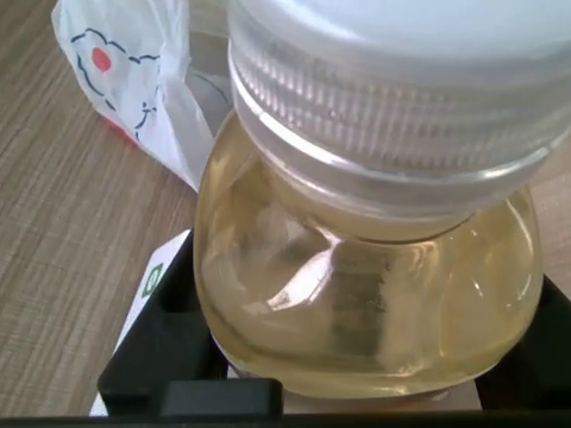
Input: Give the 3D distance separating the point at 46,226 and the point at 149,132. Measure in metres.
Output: ~0.074 metres
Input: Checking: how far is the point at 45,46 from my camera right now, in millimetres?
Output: Maybe 251 millimetres.
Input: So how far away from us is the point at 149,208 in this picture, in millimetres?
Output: About 249 millimetres.
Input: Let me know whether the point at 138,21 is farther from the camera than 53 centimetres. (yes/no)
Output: No.
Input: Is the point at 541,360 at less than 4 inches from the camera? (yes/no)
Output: Yes.
